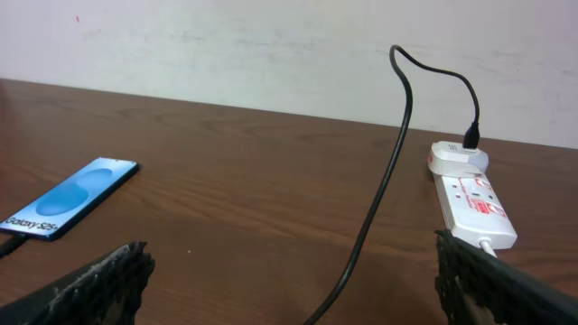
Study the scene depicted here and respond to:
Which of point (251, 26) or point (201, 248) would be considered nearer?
point (201, 248)

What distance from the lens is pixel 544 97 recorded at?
0.51 meters

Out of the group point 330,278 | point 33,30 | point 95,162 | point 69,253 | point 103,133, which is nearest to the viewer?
point 330,278

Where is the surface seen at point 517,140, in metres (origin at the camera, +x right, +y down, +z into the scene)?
(0.438, -0.039, 0.550)

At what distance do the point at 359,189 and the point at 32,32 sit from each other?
0.86 metres

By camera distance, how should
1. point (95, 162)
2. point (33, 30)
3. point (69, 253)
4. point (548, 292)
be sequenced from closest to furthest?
point (548, 292) < point (69, 253) < point (95, 162) < point (33, 30)

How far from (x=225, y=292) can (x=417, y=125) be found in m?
0.49

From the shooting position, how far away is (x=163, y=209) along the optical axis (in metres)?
0.36

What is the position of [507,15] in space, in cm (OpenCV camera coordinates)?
(35.3, -23.2, 46.3)

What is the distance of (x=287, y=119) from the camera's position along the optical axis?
1.995 ft

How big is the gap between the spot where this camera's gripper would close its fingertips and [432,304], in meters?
0.23

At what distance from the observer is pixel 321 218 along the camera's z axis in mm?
354

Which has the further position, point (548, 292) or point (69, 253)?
point (69, 253)

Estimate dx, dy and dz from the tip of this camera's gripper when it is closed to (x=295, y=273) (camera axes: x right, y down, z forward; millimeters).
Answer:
(10, 76, 191)

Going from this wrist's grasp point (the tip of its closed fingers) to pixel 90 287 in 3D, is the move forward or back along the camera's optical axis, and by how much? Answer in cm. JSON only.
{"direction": "back", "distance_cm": 2.5}

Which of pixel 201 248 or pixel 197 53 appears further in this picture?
pixel 197 53

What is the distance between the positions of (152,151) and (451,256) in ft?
1.59

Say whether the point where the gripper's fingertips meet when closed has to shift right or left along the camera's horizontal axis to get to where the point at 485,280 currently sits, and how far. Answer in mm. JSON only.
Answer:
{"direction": "right", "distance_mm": 52}

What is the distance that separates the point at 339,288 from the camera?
27.2cm

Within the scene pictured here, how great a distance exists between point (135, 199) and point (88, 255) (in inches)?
3.56

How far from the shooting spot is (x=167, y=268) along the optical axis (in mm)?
289

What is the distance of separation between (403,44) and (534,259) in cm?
38.3

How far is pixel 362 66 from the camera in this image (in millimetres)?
557

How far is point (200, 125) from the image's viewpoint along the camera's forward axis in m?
0.58

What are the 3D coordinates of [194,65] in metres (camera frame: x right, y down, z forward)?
(-0.201, -0.210, 0.642)

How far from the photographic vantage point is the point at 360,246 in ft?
1.02

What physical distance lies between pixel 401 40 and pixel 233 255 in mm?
460
